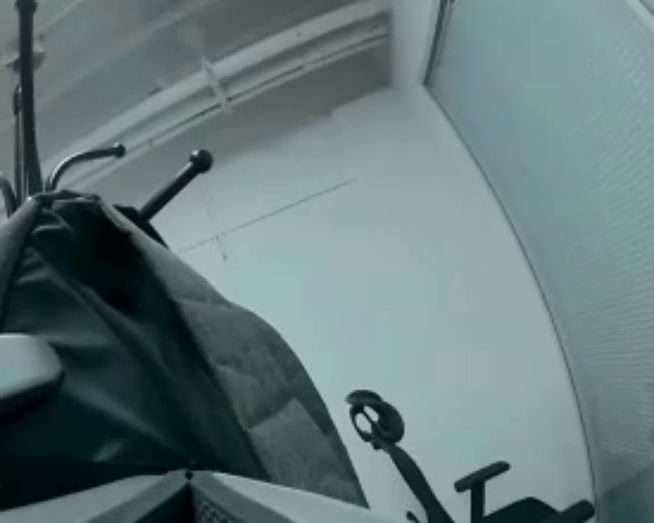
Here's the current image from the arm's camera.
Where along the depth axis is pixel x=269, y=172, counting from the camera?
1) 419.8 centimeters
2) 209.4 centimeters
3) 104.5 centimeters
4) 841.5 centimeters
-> 2
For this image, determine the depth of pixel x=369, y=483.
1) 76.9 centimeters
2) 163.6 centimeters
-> 2
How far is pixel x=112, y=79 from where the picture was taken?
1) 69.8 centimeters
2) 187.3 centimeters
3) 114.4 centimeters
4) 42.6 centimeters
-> 2
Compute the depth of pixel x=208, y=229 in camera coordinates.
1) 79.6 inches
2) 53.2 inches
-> 1
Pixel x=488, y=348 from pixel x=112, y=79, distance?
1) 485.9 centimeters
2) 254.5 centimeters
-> 2
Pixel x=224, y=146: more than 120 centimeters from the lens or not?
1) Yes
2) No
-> 1
